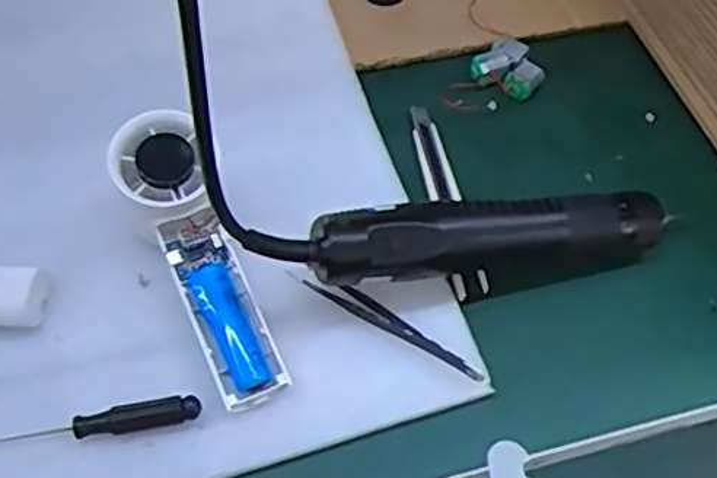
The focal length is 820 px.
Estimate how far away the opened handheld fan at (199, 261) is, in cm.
42.6
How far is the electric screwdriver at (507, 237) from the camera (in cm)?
44.2
